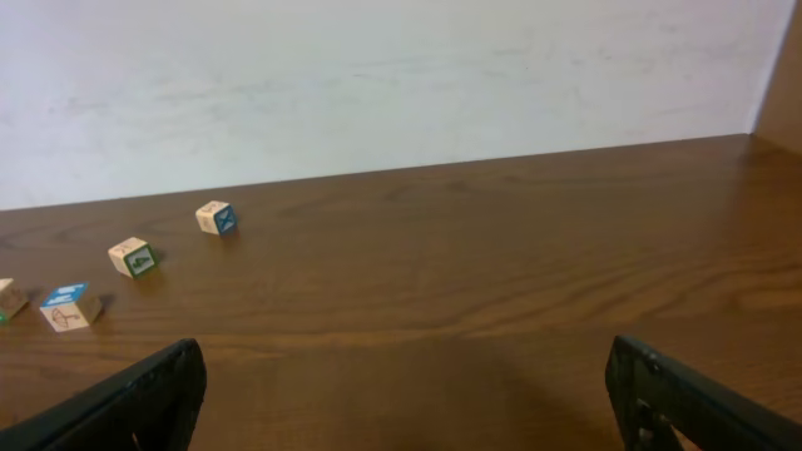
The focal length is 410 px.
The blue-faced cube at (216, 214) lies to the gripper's left.
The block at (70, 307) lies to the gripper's left.
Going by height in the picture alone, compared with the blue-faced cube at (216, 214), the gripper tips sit lower.
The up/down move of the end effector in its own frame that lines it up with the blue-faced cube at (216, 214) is 12.0 cm down.
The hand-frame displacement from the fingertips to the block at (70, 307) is 29.5 cm left, 14.8 cm down and 22.4 cm forward.
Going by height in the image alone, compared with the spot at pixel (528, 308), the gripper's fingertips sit lower.
